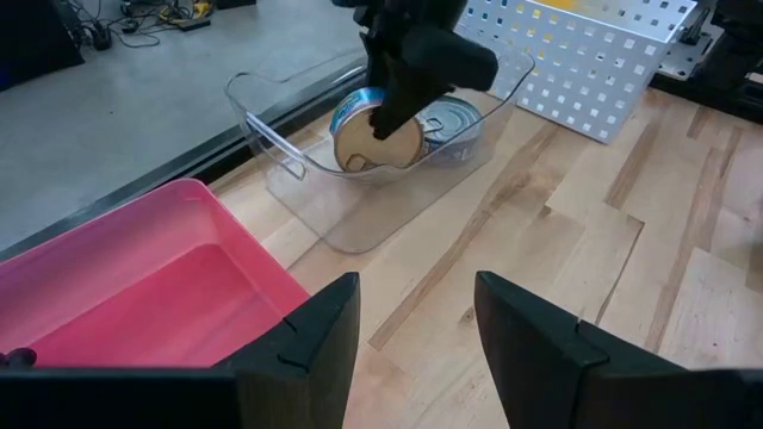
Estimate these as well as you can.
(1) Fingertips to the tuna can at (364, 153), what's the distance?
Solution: 0.254m.
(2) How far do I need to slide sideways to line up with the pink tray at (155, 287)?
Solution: 0.195m left.
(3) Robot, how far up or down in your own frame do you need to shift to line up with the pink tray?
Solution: 0.103m down.
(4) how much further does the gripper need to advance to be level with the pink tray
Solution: 0.174m.
